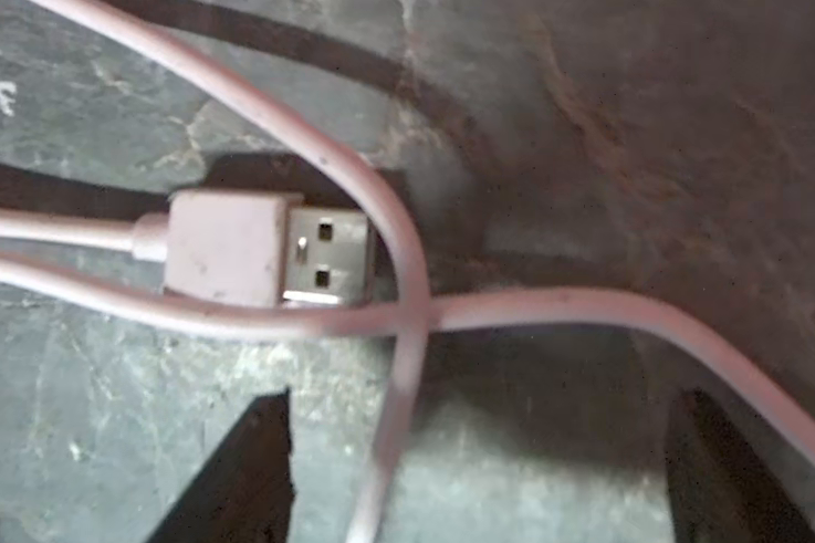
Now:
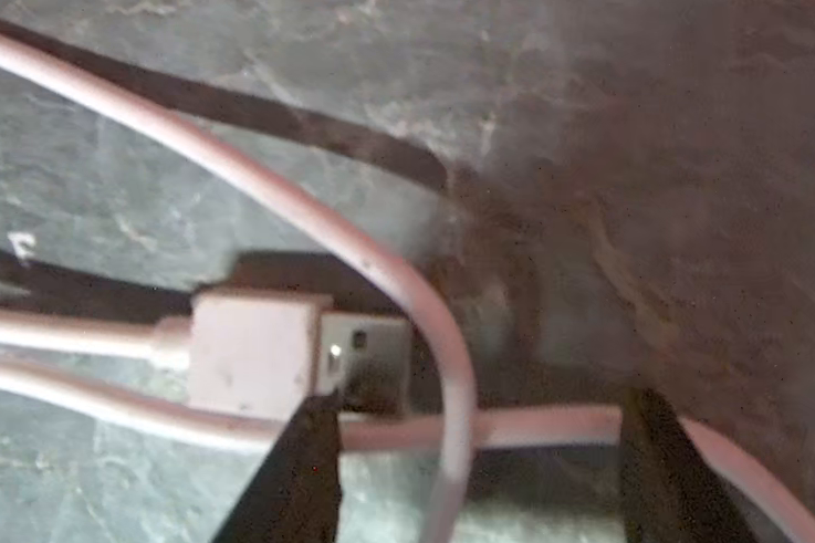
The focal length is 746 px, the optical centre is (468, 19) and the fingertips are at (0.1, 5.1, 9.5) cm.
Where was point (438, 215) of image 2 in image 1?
[395, 48]
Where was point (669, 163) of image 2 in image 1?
out of view
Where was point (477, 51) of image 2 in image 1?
out of view
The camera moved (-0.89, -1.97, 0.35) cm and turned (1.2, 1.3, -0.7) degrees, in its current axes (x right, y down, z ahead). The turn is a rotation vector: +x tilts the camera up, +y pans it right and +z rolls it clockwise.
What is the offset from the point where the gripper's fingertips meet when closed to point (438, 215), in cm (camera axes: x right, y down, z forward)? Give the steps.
Same point in image 1: (395, 48)
Lens distortion: small
Corrected for the turn = (395, 48) rotated by (-1.2, -1.3, 0.7) degrees = (377, 63)
Parallax in y = 63 - 215 = -152 px
Pixels from centre = 63 - 19 = 44 px
Depth = (focal length · move down - pixels from centre · move ahead) / parallax = (746 · (-1.97) - 44 · 0.35) / (-152) = (-1469.62 - 15.4) / (-152) = -1485.02 / (-152) = 9.8 cm
Right of the camera ≈ -0.4 cm
Down from the camera ≈ 2.4 cm
Offset = (right, down, depth) - fingertips = (-0.4, 2.4, 9.8) - (0.1, 5.1, 9.5) = (-0.5, -2.7, 0.3) cm
Between the fingers? no
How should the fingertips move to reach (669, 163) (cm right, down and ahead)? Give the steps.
Same point in image 1: out of view, so can't triangulate
Depth by eye ≈ 10.2 cm
Right of the camera ≈ 2.8 cm
Down from the camera ≈ 1.8 cm
Offset = (right, down, depth) - fingertips = (2.8, 1.8, 10.2) - (0.1, 5.1, 9.5) = (2.7, -3.3, 0.7) cm
Between the fingers? no
